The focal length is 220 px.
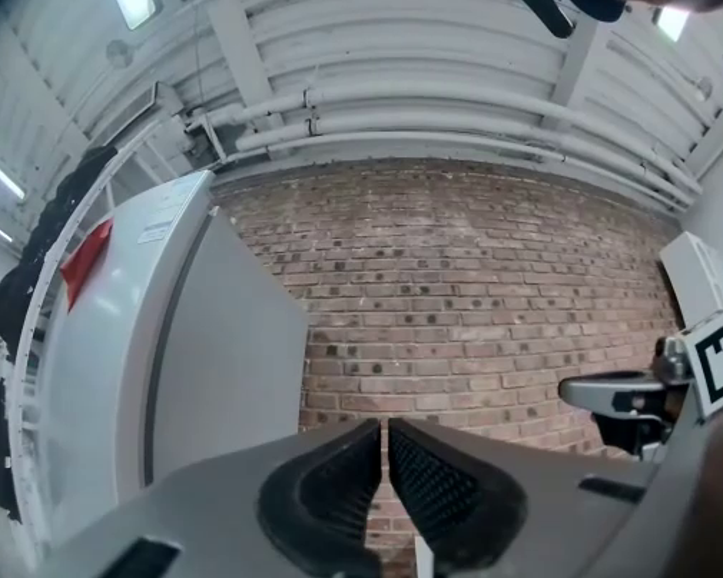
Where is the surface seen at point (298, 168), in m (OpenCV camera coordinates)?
(-0.423, -0.804, 1.332)

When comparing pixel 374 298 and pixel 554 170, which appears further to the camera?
pixel 554 170

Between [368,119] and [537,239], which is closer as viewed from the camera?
[537,239]

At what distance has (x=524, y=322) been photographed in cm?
69.1

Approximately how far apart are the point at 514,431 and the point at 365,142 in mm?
1694

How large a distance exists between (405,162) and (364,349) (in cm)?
113.2

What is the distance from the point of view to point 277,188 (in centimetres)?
125.6

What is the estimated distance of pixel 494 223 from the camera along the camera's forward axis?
0.920 metres

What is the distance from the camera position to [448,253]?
0.871 meters

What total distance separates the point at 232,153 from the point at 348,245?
110.3 centimetres

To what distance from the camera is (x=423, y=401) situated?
629 millimetres

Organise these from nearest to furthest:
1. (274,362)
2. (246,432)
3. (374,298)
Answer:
(246,432)
(274,362)
(374,298)

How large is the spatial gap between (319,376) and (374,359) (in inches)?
7.94

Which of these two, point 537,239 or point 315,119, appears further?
point 315,119

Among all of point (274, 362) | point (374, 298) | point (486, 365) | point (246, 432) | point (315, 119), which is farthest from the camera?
point (315, 119)

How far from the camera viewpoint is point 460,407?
60.1 cm

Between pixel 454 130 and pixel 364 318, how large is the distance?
3.756ft

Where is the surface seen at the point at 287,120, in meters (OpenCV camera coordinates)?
(-0.470, -1.040, 1.139)

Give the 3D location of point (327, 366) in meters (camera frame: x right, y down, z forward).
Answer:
(-0.124, 0.274, 0.728)

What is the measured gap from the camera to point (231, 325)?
14.08 inches

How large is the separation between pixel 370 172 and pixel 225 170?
1220 mm

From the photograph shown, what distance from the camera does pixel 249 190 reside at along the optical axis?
130.0cm

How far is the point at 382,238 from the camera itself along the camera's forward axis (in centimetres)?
95.2
